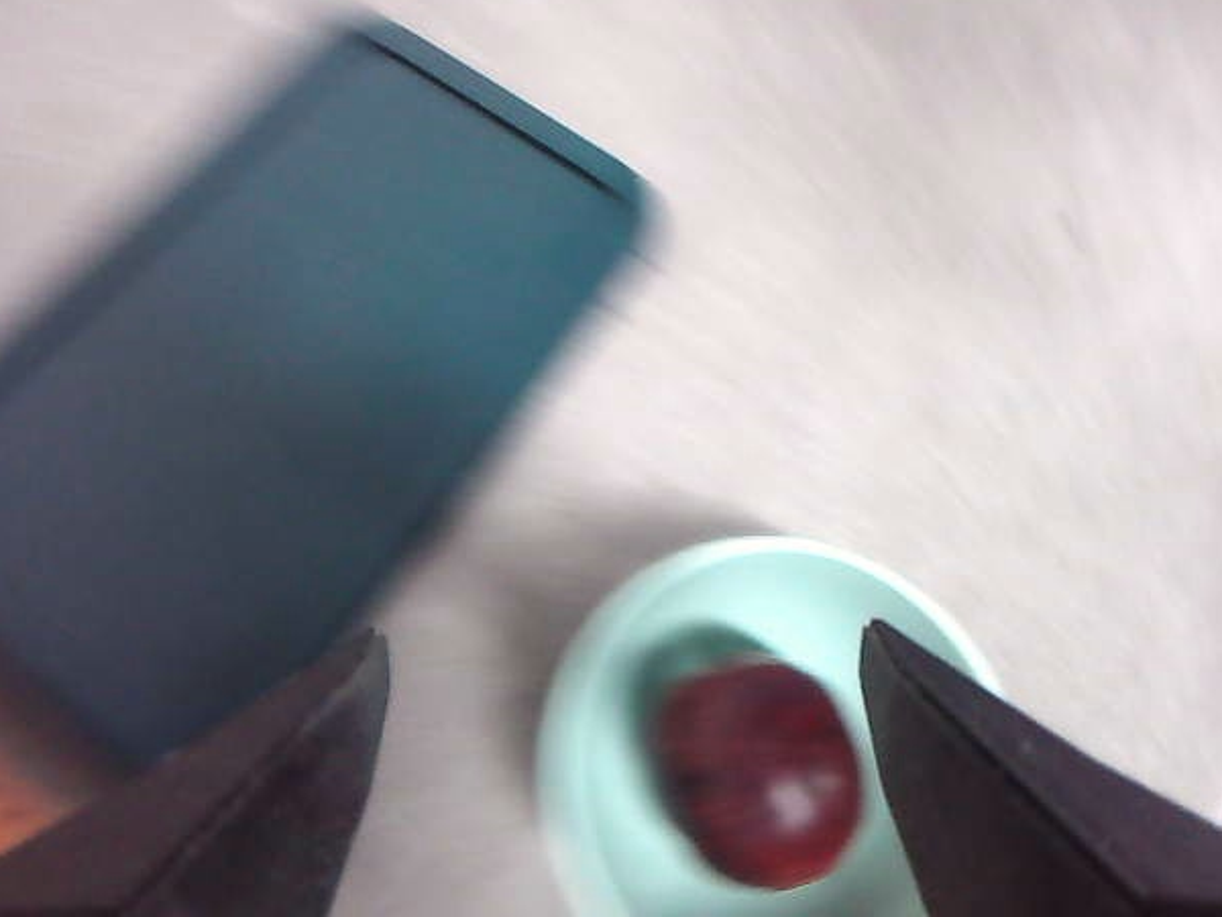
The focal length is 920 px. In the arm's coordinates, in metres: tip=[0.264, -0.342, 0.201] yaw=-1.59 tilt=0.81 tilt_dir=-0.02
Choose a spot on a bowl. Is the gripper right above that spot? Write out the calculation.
Bowl: at (595, 754)
Spot straight below the gripper: (634, 778)
Error right in the image ≈ -0.012 m
Error up in the image ≈ 0.007 m
Image right, in the arm's axes = (cos(yaw), sin(yaw)) = (cos(-1.59), sin(-1.59)) = (-0.019, -1.000)
Image up, in the arm's axes = (-sin(yaw), cos(yaw)) = (1.000, -0.019)
Move = error right * image right + error up * image up = -0.012 * (-0.019, -1.000) + 0.007 * (1.000, -0.019) = (0.007, 0.012) m
Target = tip + move = (0.264, -0.342) + (0.007, 0.012) = (0.271, -0.330) m
Distance to move = sqrt(0.007^2 + 0.012^2) = 0.014 m
Lined up (within 0.02 m)? 0.014 < 0.02, so yes
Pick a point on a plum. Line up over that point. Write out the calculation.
Plum: at (760, 771)
Spot straight below the gripper: (634, 778)
Error right in the image ≈ 0.031 m
Error up in the image ≈ -0.003 m
Image right, in the arm's axes = (cos(yaw), sin(yaw)) = (cos(-1.59), sin(-1.59)) = (-0.019, -1.000)
Image up, in the arm's axes = (-sin(yaw), cos(yaw)) = (1.000, -0.019)
Move = error right * image right + error up * image up = 0.031 * (-0.019, -1.000) + (-0.003) * (1.000, -0.019) = (-0.004, -0.031) m
Target = tip + move = (0.264, -0.342) + (-0.004, -0.031) = (0.260, -0.373) m
Distance to move = sqrt((-0.004)^2 + (-0.031)^2) = 0.031 m
Lined up already (within 0.02 m)? 0.031 >= 0.02, so no
